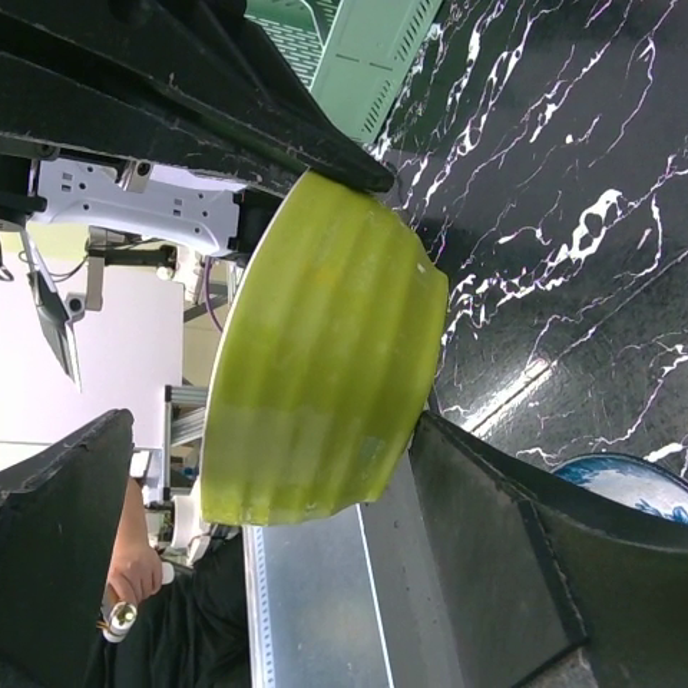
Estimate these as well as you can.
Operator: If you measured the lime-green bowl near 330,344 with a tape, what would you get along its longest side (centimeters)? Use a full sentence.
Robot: The overall length of the lime-green bowl near 330,344 works out to 9.3 centimeters.
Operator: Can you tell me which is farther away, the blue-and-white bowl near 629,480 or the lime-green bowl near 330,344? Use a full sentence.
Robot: In this photo, of the blue-and-white bowl near 629,480 and the lime-green bowl near 330,344, the more distant one is the blue-and-white bowl.
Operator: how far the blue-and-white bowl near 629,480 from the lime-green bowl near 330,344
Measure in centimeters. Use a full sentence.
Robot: Going straight from the blue-and-white bowl near 629,480 to the lime-green bowl near 330,344 covers 18.5 centimeters.
